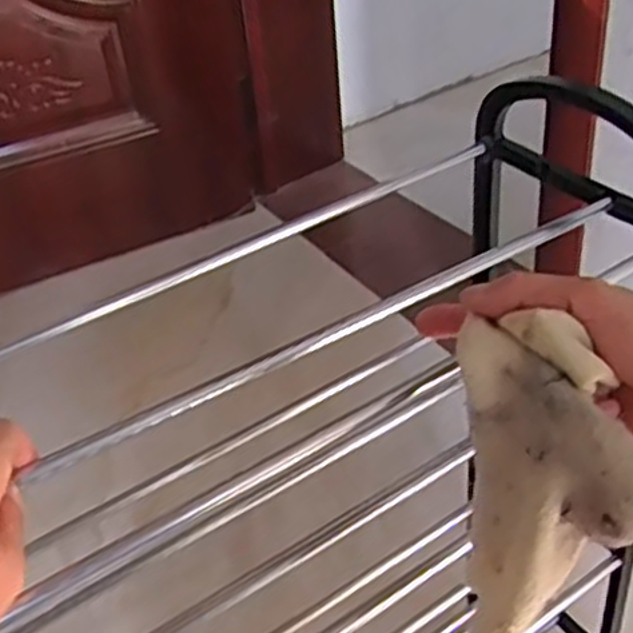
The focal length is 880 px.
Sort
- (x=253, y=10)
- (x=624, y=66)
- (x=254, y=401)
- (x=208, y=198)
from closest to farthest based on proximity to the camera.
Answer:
(x=624, y=66)
(x=254, y=401)
(x=253, y=10)
(x=208, y=198)

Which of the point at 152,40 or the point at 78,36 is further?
the point at 152,40

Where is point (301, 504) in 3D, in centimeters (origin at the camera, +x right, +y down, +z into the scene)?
(-2.2, 26.6, 125.6)

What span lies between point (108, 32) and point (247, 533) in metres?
0.905

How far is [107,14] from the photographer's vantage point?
5.017 feet

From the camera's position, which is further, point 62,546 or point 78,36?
point 78,36

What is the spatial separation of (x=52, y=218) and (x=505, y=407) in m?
1.548

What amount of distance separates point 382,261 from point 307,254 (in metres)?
0.299

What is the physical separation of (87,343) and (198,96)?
23.05 inches

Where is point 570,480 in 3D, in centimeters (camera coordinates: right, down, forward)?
(11.5, 7.4, 39.6)

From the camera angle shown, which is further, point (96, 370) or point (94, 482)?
point (96, 370)

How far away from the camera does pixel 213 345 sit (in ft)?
5.273

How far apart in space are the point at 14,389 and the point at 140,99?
1.937 ft

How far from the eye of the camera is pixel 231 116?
1.783 meters

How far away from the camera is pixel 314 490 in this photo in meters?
1.266

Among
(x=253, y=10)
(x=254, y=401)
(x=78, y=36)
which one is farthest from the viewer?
(x=253, y=10)

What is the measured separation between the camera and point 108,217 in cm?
187.3

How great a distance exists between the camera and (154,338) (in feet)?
5.124

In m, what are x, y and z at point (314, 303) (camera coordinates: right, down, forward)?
(-0.004, -0.025, 1.681)

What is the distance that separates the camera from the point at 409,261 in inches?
76.25

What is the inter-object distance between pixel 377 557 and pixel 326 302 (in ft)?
2.230

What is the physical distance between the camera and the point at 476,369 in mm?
412

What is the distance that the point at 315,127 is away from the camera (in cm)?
193.0
